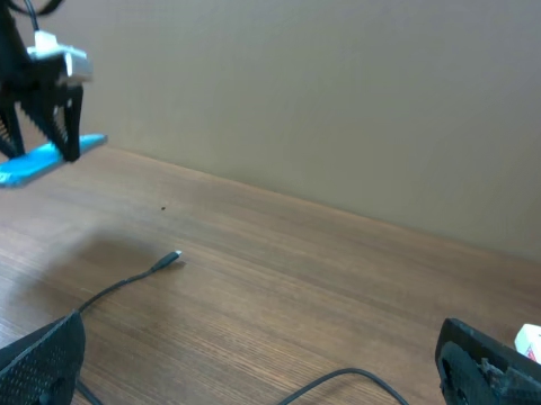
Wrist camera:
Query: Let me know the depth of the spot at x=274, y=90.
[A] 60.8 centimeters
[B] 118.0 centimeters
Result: A
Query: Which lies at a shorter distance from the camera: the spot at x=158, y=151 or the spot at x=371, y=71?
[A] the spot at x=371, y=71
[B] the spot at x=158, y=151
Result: A
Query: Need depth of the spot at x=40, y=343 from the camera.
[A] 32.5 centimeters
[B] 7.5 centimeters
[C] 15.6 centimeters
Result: B
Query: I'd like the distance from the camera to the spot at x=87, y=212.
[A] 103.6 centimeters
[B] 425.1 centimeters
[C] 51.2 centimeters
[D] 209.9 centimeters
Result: C
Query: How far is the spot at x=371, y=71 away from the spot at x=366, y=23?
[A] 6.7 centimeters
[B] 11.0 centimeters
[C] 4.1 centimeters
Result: A
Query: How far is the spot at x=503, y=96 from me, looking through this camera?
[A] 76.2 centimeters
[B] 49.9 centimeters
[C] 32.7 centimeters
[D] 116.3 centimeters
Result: B
